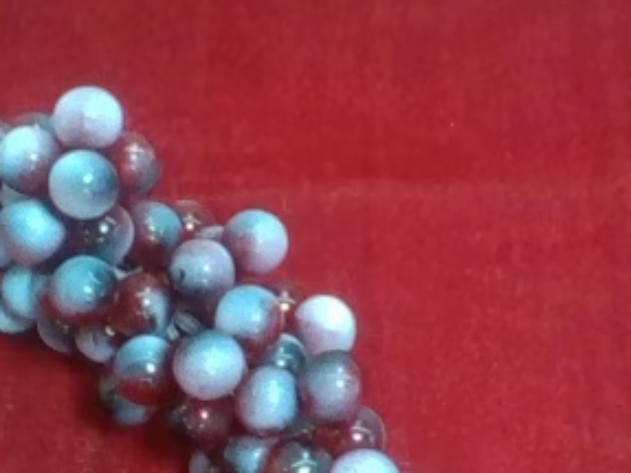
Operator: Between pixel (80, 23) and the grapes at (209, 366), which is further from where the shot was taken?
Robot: Pixel (80, 23).
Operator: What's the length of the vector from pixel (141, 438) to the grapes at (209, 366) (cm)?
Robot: 6.1 cm.
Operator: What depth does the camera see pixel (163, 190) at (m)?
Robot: 0.438 m.
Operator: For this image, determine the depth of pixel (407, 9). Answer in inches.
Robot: 18.9 in.
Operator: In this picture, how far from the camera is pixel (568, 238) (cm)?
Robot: 42.7 cm.
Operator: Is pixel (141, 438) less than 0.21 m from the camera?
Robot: No.
